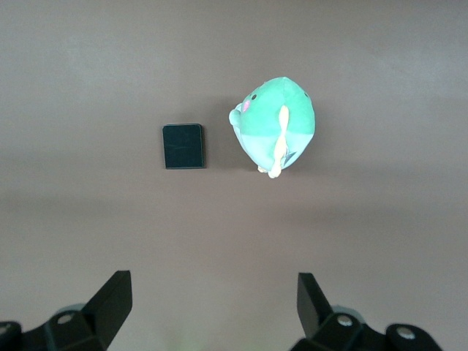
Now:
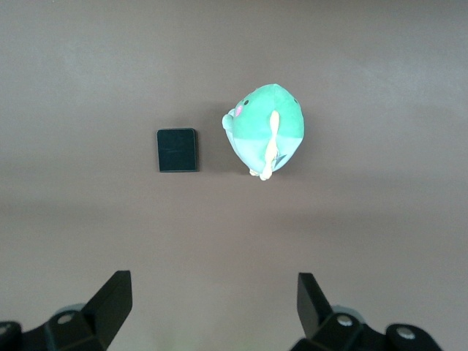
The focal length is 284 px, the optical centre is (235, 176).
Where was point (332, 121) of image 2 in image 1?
[344, 115]
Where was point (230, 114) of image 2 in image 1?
[237, 109]
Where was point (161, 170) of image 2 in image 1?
[167, 166]
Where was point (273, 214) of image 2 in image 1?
[282, 212]
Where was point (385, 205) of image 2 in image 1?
[398, 202]
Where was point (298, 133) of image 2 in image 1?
[309, 129]
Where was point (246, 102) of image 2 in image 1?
[253, 97]
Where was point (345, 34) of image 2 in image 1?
[359, 22]
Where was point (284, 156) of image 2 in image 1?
[294, 153]
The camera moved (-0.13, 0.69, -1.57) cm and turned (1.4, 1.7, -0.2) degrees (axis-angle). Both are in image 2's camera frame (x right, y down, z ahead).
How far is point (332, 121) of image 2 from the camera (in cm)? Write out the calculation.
Same point in image 1: (344, 115)
Lens distortion: small
Corrected for the turn = (344, 115) rotated by (-1.4, -1.7, 0.2) degrees = (334, 123)
Disparity in x = 334 − 332 = 2 px, too small to triangulate
Estimated depth ≈ 54.9 cm
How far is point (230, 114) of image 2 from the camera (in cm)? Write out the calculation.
Same point in image 1: (237, 109)
Lens distortion: small
Corrected for the turn = (237, 109) rotated by (-1.4, -1.7, 0.2) degrees = (229, 116)
Disparity in y = 116 − 114 = 2 px, too small to triangulate
Estimated depth ≈ 45.7 cm
